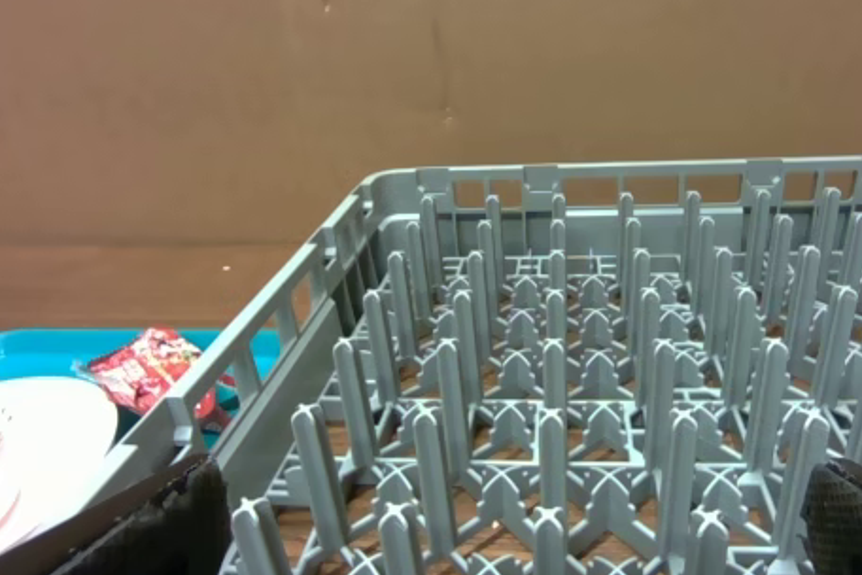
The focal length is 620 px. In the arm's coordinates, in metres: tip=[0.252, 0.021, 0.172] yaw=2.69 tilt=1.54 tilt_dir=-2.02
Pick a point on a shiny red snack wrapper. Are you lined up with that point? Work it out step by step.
Shiny red snack wrapper: pixel (137, 371)
Spot straight below the gripper: below the image
Gap right in the image ~ -0.263 m
Gap up in the image ~ 0.263 m
Image right, in the arm's axes = (cos(yaw), sin(yaw)) = (cos(2.69), sin(2.69)) = (-0.900, 0.436)
Image up, in the arm's axes = (-sin(yaw), cos(yaw)) = (-0.436, -0.900)
Move = gap right * image right + gap up * image up = -0.263 * (-0.900, 0.436) + 0.263 * (-0.436, -0.900) = (0.122, -0.351) m
Target = tip + move = (0.252, 0.021) + (0.122, -0.351) = (0.374, -0.330) m
Length of the move = sqrt(0.122**2 + (-0.351)**2) = 0.372 m
Lined up (within 0.02 m)? 0.372 >= 0.02, so no
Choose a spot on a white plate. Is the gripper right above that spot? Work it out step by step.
White plate: pixel (61, 411)
Spot straight below the gripper: below the image
Gap right in the image ~ -0.291 m
Gap up in the image ~ 0.226 m
Image right, in the arm's axes = (cos(yaw), sin(yaw)) = (cos(2.69), sin(2.69)) = (-0.900, 0.436)
Image up, in the arm's axes = (-sin(yaw), cos(yaw)) = (-0.436, -0.900)
Move = gap right * image right + gap up * image up = -0.291 * (-0.900, 0.436) + 0.226 * (-0.436, -0.900) = (0.163, -0.330) m
Target = tip + move = (0.252, 0.021) + (0.163, -0.330) = (0.415, -0.309) m
Length of the move = sqrt(0.163**2 + (-0.330)**2) = 0.368 m
Lined up (within 0.02 m)? 0.368 >= 0.02, so no
